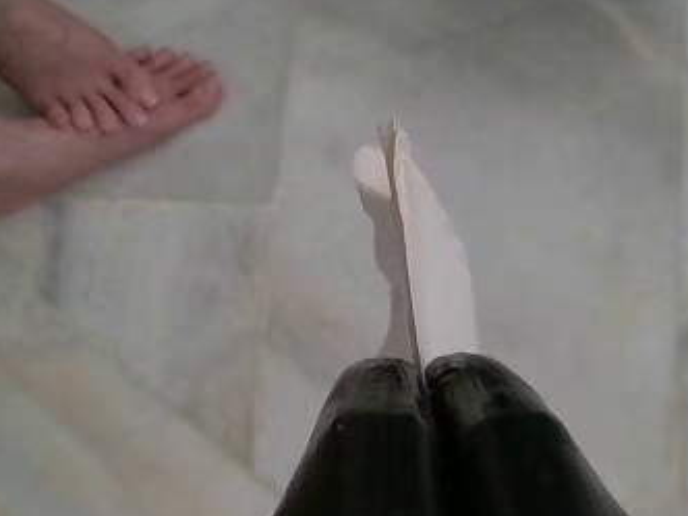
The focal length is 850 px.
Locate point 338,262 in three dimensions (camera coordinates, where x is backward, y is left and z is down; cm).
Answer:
(-70.1, 0.5, 0.5)

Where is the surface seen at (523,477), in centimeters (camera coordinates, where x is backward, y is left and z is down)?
(-6.6, -1.4, 1.7)

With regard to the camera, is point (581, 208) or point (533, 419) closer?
point (533, 419)

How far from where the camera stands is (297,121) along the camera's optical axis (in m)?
0.734

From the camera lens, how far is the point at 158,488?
27.31 inches

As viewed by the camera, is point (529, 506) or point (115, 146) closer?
point (529, 506)

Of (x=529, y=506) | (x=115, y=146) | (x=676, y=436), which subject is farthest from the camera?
(x=115, y=146)

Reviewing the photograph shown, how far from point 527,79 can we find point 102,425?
459 mm

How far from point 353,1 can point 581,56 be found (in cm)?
20.0

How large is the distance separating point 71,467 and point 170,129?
0.988 feet

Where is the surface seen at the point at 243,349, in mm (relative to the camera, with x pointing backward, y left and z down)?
(-703, 84, 77)

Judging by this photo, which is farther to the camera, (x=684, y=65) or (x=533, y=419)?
(x=684, y=65)

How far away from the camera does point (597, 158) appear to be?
0.679 metres

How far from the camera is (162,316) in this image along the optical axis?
0.723m

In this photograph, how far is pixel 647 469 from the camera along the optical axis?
61.7 cm

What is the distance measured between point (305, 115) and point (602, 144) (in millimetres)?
246

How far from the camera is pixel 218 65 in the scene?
75.9cm

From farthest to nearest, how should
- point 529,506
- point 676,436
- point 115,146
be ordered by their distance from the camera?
1. point 115,146
2. point 676,436
3. point 529,506

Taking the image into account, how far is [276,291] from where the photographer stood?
2.318 ft

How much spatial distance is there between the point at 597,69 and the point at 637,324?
211 millimetres

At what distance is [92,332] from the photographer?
2.411 ft

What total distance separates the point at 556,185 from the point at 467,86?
11.3 centimetres

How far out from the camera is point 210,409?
69.9 centimetres
